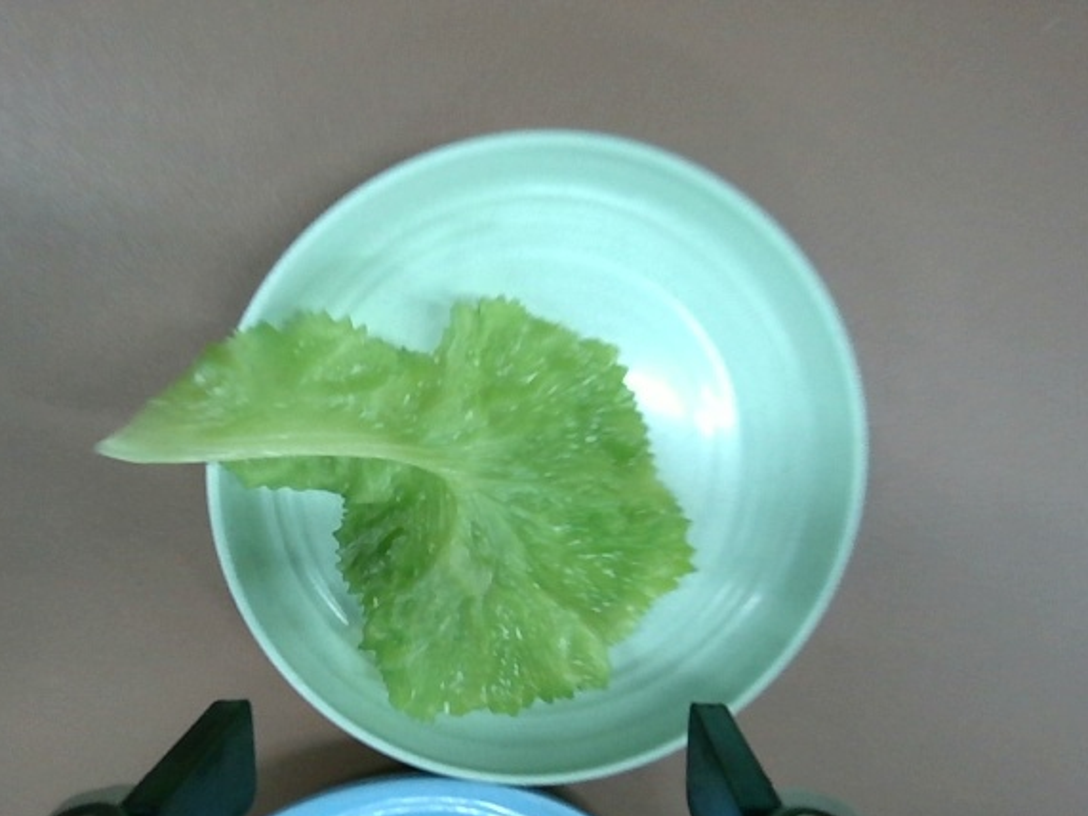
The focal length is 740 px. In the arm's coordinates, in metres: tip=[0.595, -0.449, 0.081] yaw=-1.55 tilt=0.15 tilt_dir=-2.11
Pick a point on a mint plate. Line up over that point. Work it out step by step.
Mint plate: at (757, 307)
Where the gripper would land: (457, 635)
Gap right in the image ≈ 0.095 m
Gap up in the image ≈ 0.098 m
Image right, in the arm's axes = (cos(yaw), sin(yaw)) = (cos(-1.55), sin(-1.55)) = (0.021, -1.000)
Image up, in the arm's axes = (-sin(yaw), cos(yaw)) = (1.000, 0.021)
Move = gap right × image right + gap up × image up = 0.095 × (0.021, -1.000) + 0.098 × (1.000, 0.021) = (0.100, -0.093) m
Goal = tip + move = (0.595, -0.449) + (0.100, -0.093) = (0.695, -0.542) m
Distance to move = √(0.100² + (-0.093)²) = 0.137 m
Lined up to begin with (within 0.02 m)? 0.137 ≥ 0.02, so no
